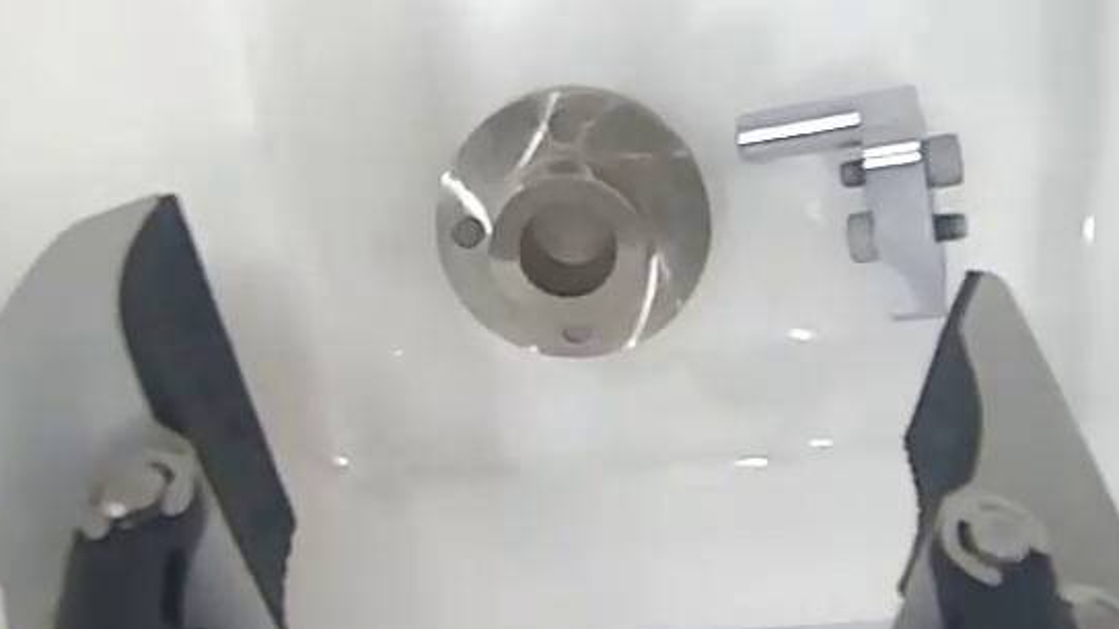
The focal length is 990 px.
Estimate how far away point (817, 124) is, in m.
0.190
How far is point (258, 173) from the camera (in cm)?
20.3
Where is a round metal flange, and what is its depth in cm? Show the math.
Location: (568, 206)
Edges: (437, 222), (710, 222)
Size in the image = 710 − 437 = 273 px
Actual size ≈ 5.4 cm
Depth = focal length × actual size ÷ size in the image = 990 × 5.4 ÷ 273 = 19.6 cm
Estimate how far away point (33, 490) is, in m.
0.092
